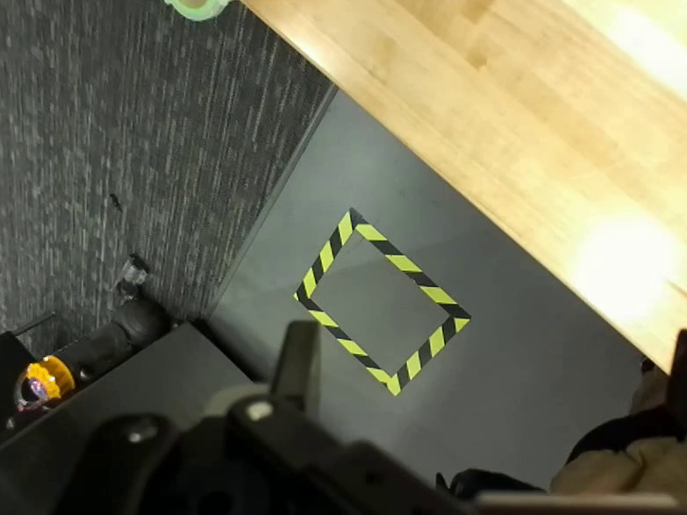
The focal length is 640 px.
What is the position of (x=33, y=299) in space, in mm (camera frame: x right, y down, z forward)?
(-1631, 225, 3500)

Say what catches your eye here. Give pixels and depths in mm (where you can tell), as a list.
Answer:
- yellow-black taped square (419,275): 1910 mm
- wooden table (520,94): 515 mm
- person (661,466)

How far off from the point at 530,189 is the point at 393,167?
1.278 metres

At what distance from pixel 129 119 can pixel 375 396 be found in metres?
1.346

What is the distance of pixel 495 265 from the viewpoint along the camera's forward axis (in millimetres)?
1742

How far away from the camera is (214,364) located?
8.441ft

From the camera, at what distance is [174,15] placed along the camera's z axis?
2.073m

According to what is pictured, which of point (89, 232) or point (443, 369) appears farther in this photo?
point (89, 232)

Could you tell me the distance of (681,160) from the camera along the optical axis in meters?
0.467

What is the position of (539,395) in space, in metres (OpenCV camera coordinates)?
(0.575, 0.405, 1.846)

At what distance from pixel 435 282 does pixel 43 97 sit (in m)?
1.804

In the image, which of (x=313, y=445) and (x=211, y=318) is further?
(x=211, y=318)

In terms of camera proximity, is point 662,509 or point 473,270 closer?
point 662,509

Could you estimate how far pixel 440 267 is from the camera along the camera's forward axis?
1854 mm

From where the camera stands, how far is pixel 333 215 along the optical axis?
202.1cm

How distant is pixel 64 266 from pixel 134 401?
45.56 inches

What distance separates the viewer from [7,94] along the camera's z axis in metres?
2.803

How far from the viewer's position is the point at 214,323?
265.8 cm
